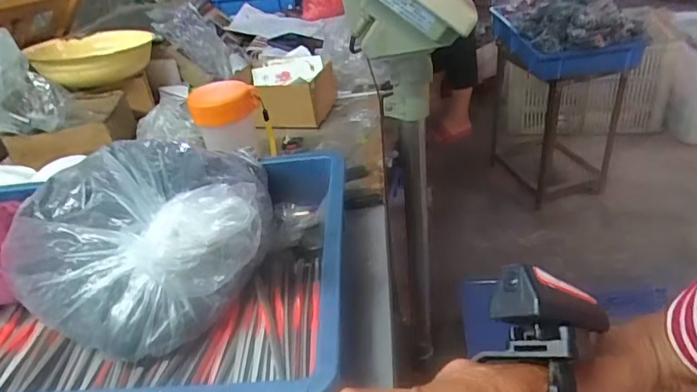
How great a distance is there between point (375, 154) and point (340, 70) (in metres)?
0.236

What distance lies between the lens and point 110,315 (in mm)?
333

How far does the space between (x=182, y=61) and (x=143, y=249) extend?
70.3cm

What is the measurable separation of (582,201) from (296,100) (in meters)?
1.144

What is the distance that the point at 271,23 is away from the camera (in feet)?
4.316

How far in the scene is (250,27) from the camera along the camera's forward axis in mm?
1282

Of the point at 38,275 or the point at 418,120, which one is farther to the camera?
the point at 418,120

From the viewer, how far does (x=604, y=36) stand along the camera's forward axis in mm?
1147

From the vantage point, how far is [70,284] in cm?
33.8

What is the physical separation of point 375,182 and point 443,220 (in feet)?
3.136

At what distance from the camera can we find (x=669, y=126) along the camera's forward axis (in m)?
1.676

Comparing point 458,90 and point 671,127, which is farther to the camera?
point 458,90

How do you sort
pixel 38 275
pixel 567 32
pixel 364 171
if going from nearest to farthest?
1. pixel 38 275
2. pixel 364 171
3. pixel 567 32

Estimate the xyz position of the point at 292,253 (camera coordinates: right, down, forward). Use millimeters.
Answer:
(-53, 55, 480)

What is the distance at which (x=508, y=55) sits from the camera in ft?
5.182

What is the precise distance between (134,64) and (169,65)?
0.314 feet

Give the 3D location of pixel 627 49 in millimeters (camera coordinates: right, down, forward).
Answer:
(681, -358, 1189)

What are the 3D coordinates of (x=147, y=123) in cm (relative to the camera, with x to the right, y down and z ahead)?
(-28.9, -10.4, 72.3)

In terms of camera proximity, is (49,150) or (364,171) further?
(49,150)

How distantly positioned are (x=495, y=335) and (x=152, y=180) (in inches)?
35.06

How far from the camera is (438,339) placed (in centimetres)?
119.9

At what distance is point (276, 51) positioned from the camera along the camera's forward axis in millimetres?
1088

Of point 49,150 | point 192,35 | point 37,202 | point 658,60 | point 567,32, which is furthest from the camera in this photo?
point 658,60
